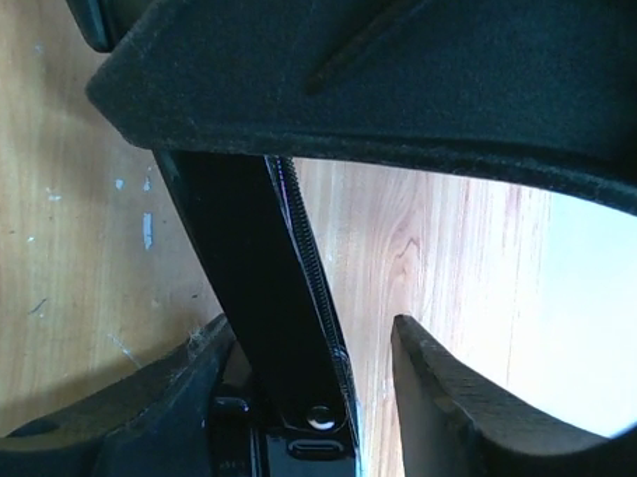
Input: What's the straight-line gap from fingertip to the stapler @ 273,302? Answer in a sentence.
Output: I'd put it at 0.047 m.
